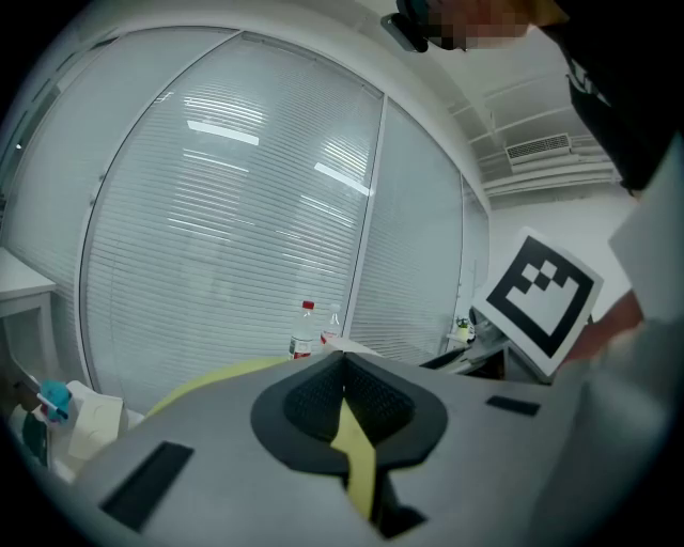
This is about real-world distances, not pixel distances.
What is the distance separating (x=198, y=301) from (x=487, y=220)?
3.100m

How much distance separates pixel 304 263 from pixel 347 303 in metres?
0.248

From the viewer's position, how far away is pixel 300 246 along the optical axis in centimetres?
60.1

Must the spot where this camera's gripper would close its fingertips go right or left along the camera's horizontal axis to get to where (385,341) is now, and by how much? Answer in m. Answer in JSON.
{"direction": "right", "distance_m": 0.222}

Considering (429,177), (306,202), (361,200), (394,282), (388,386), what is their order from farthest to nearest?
(429,177)
(394,282)
(361,200)
(306,202)
(388,386)

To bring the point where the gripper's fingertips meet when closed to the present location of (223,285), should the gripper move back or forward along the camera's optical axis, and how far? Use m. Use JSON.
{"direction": "forward", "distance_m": 0.363}

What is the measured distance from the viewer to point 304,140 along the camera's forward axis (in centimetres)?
57.6

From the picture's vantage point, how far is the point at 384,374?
7.2cm

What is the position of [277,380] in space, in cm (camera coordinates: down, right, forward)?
(5.2, -3.1, 6.6)

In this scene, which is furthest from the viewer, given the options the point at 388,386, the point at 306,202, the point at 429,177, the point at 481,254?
the point at 481,254

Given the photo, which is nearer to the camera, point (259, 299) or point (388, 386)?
point (388, 386)

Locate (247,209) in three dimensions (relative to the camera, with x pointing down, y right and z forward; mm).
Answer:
(-223, -333, 498)

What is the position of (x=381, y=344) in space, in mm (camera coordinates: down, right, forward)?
(379, 204, 799)

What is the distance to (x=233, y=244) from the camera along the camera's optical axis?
48.4cm

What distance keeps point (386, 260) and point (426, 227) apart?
1.473ft

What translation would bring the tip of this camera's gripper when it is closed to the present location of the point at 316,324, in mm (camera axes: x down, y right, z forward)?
(159, -113, 535)

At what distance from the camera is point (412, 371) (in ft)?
0.238

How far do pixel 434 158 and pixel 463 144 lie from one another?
1.245 m

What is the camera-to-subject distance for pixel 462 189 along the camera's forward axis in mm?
1329

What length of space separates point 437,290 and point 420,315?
0.253 meters

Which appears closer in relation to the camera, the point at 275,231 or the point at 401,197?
the point at 275,231

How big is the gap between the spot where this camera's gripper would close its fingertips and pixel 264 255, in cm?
52.7

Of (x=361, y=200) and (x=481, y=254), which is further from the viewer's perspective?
(x=481, y=254)

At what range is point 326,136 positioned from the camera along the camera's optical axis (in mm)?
623

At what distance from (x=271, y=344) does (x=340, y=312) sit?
308mm

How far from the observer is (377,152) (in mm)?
753

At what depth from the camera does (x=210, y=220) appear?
43.7 centimetres
